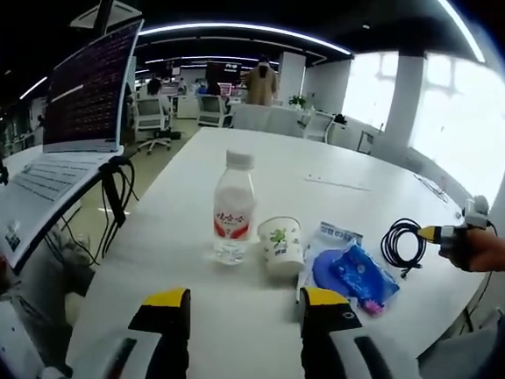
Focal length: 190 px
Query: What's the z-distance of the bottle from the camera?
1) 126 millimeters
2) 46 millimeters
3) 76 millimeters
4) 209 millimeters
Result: 4
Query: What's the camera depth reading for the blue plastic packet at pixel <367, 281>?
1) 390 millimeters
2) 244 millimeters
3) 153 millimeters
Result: 2
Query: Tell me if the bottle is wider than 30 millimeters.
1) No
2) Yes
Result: 2
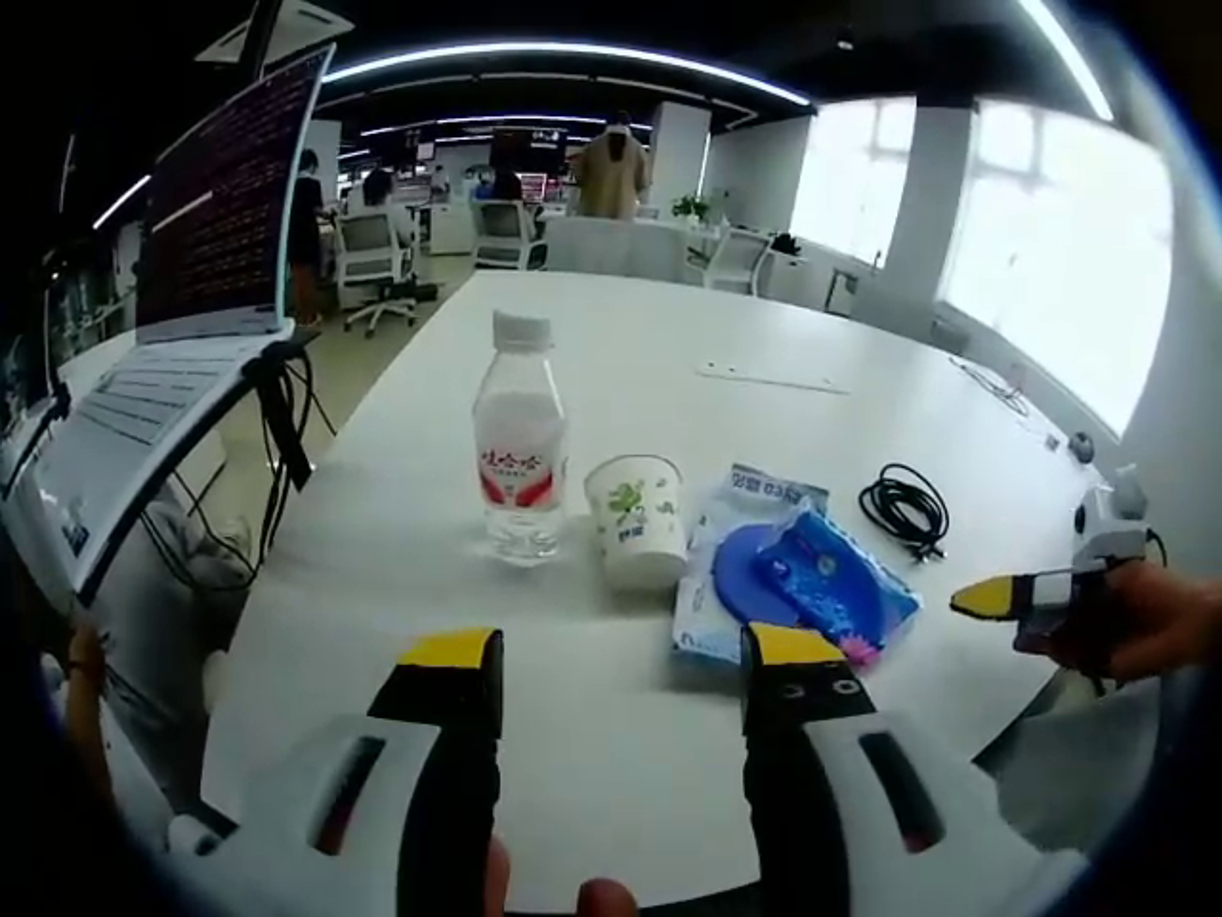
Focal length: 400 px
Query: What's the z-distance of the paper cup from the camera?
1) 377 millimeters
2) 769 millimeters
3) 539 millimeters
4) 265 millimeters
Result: 4
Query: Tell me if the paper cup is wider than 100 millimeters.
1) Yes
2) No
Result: 2
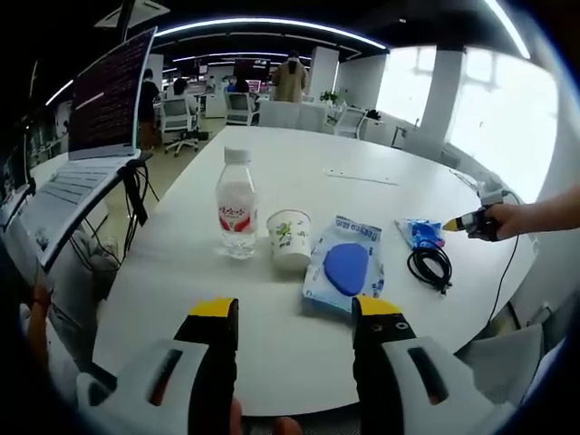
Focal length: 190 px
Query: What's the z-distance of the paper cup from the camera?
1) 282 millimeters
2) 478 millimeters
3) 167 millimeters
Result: 1
